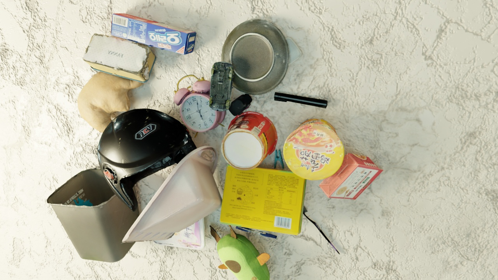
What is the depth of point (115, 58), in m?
0.894
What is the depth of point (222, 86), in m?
0.852
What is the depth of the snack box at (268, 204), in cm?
93.6
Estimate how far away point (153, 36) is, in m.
0.867
